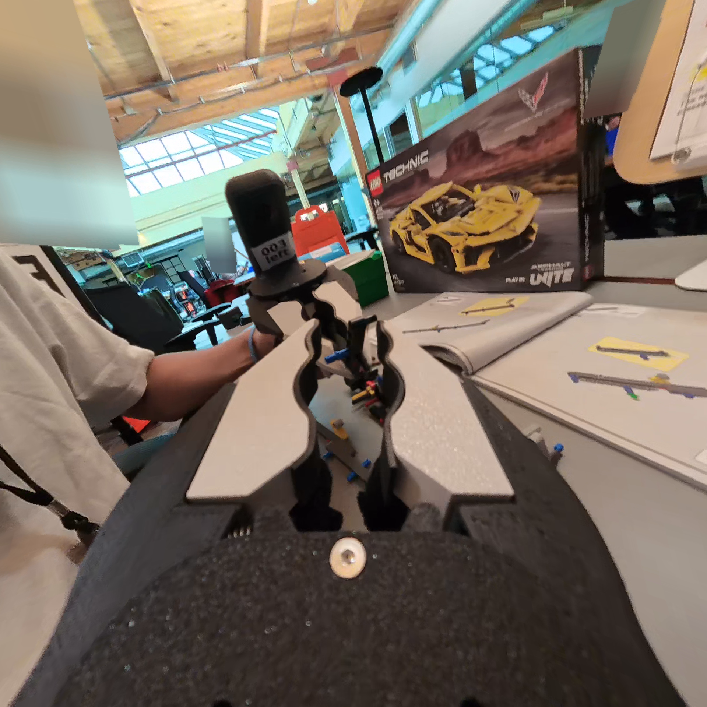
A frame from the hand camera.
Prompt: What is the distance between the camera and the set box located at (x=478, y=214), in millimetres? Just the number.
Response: 454

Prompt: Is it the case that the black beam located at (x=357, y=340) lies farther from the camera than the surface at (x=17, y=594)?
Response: no

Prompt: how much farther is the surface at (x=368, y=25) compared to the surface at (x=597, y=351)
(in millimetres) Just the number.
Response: 4053

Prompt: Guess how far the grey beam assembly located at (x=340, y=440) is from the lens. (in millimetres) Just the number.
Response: 284

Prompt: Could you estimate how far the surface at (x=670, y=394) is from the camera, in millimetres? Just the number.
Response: 208

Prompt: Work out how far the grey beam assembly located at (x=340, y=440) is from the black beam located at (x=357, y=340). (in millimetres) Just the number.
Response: 144

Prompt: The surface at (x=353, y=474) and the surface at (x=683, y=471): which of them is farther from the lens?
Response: surface at (x=353, y=474)

